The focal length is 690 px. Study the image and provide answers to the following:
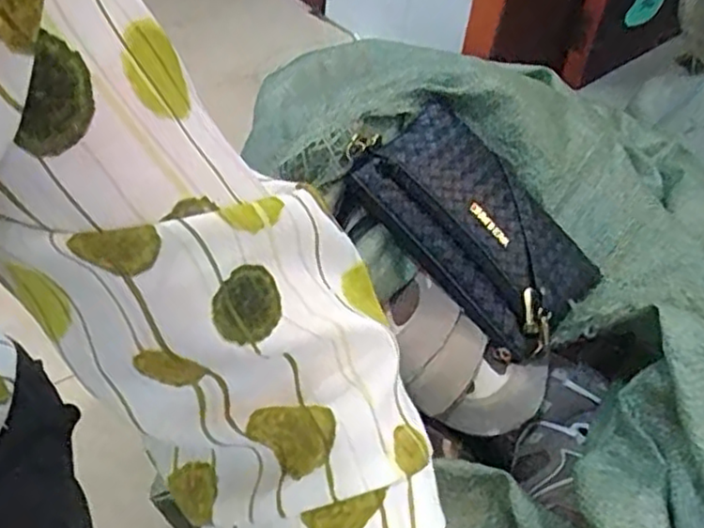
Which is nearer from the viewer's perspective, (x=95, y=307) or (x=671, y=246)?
(x=95, y=307)

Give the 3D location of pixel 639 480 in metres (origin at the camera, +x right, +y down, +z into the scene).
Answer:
(0.187, 0.141, 0.451)

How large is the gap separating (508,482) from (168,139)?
0.421m

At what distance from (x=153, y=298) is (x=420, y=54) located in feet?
1.693

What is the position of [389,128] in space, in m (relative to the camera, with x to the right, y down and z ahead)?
(0.031, -0.115, 0.586)

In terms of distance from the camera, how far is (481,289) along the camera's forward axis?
0.571 m

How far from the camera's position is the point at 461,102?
1.996 feet

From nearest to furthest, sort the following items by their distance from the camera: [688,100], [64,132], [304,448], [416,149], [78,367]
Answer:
1. [64,132]
2. [304,448]
3. [78,367]
4. [416,149]
5. [688,100]

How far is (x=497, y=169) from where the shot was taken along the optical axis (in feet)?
1.962

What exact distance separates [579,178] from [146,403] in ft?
1.601

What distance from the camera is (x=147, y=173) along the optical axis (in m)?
0.206

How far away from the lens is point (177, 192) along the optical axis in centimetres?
21.1

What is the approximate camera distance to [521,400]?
1.893ft

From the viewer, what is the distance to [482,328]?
1.897 ft

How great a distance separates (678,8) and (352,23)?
0.940m

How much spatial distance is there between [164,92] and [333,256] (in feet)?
0.265

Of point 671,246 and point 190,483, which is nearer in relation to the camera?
point 190,483

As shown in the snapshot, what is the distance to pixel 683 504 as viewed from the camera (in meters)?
0.433

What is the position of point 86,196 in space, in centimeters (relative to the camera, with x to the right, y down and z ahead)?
(-7.7, -1.9, 20.1)

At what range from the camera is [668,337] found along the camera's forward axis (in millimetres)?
433

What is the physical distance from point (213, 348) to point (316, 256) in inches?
1.95

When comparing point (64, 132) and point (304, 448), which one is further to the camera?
point (304, 448)

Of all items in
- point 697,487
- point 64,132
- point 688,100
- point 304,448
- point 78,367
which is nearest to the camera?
point 64,132
